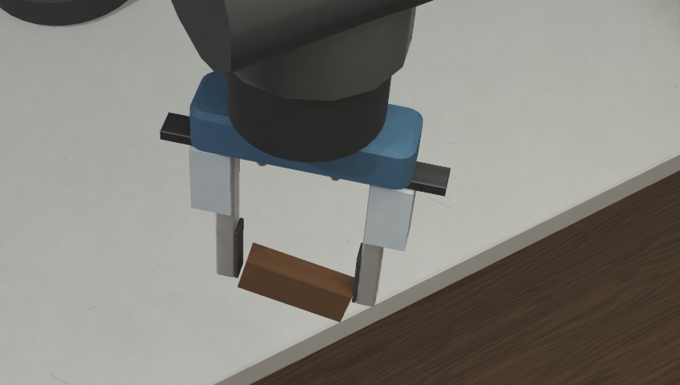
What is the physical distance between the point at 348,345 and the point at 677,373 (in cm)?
41.8

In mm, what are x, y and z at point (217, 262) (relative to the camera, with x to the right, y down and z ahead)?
(-63, 36, 618)

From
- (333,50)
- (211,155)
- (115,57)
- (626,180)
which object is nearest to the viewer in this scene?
(333,50)

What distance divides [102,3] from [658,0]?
18.73 inches

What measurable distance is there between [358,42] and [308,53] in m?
0.019

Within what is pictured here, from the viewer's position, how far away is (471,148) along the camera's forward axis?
37.36 inches

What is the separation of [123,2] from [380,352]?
0.676 m

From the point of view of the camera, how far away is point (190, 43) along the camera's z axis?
1015mm

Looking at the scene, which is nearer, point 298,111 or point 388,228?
point 298,111

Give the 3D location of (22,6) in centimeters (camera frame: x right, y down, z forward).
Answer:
(-26.6, -15.5, 101.0)

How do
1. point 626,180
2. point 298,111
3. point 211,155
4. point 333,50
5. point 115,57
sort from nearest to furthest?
point 333,50, point 298,111, point 211,155, point 626,180, point 115,57

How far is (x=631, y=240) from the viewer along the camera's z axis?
164.8 cm

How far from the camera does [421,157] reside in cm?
94.4

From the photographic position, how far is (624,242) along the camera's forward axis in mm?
1646

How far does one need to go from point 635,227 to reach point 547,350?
0.772ft

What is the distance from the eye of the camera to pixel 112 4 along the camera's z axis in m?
1.026

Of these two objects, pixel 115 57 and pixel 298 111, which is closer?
pixel 298 111

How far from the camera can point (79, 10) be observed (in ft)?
3.318

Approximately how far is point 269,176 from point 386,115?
41.6cm

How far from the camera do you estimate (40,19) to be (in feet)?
3.338

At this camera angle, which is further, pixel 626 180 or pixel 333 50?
pixel 626 180

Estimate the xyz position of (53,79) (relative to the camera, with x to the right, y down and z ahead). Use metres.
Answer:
(-0.236, -0.093, 0.993)

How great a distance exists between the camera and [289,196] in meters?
0.923
